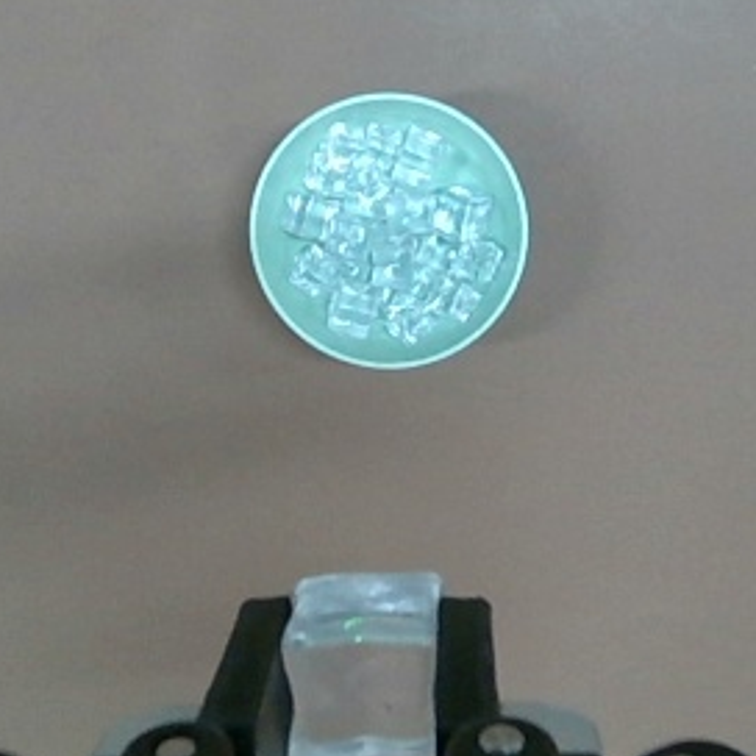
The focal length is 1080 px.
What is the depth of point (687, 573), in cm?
60.2
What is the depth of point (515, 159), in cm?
56.2
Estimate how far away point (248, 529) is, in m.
0.600
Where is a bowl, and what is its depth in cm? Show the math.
Location: (387, 229)
Edge pixels: (248, 230), (529, 230)
Size in pixels = 529 - 248 = 281 px
Physical size ≈ 13.8 cm
Depth = focal length · physical size / size in pixels = 1080 · 13.8 / 281 = 53.0 cm
